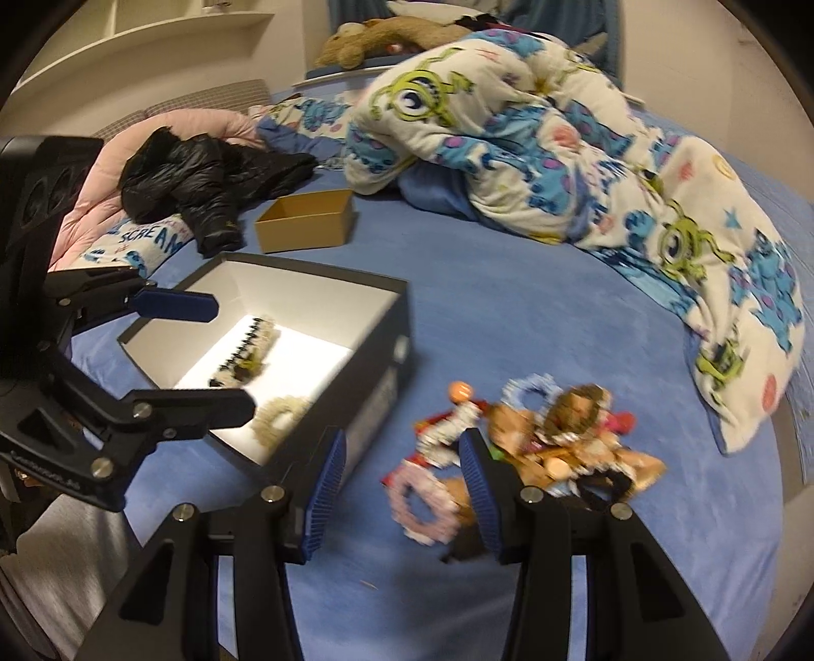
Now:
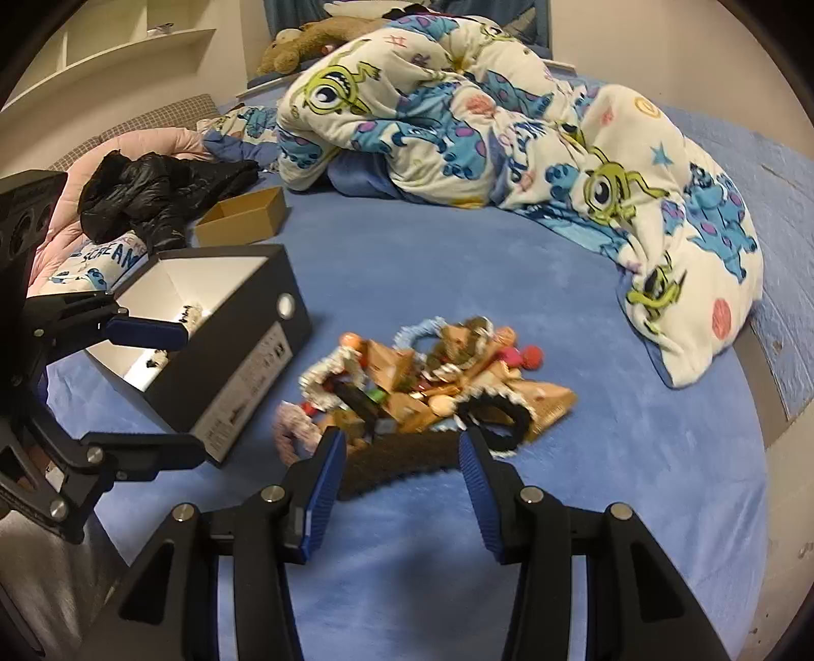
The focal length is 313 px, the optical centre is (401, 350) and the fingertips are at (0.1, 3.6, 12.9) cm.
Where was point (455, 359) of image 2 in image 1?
[575, 427]
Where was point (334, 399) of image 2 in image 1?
[450, 455]
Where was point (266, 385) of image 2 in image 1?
[371, 433]
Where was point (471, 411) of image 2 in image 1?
[586, 479]
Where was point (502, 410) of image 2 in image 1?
[609, 477]
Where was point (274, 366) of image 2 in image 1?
[382, 413]
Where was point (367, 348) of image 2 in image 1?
[494, 410]
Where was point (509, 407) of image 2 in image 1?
[618, 477]
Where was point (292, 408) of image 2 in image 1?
[412, 466]
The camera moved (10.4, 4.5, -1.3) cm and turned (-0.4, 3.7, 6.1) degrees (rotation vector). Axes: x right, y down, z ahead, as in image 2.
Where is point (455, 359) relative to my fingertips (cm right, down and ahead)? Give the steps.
In image 1: (575, 427)
Lens distortion: too large to triangulate
Depth ≈ 27.2 cm
Right of the camera = (x - centre x) * depth / focal length = (455 - 401) * 27.2 / 313 = 4.7 cm
Down from the camera = (y - centre y) * depth / focal length = (359 - 350) * 27.2 / 313 = 0.8 cm
From the fingertips = (right, down, depth) - fingertips = (4.7, 0.8, 27.2) - (0.1, 3.6, 12.9) = (4.6, -2.8, 14.3) cm
Would closing now pinch that exact spot? no
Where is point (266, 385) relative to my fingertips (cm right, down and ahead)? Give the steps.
In image 1: (371, 433)
Lens distortion: too large to triangulate
Depth ≈ 31.0 cm
Right of the camera ≈ -14.3 cm
Down from the camera ≈ 3.6 cm
From the fingertips = (right, down, depth) - fingertips = (-14.3, 3.6, 31.0) - (0.1, 3.6, 12.9) = (-14.4, 0.0, 18.1) cm
Would closing now pinch that exact spot? no
